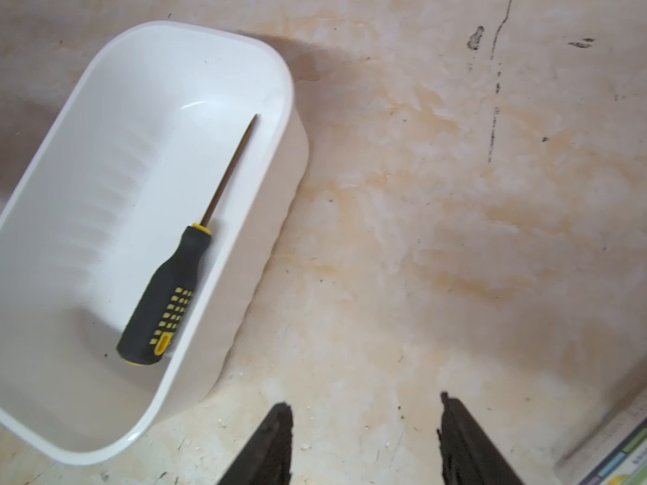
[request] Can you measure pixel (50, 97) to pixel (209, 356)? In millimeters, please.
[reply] 332
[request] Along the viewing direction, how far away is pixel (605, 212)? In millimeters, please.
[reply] 181
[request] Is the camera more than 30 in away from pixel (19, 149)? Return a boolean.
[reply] false
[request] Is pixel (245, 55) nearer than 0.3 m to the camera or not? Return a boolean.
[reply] true
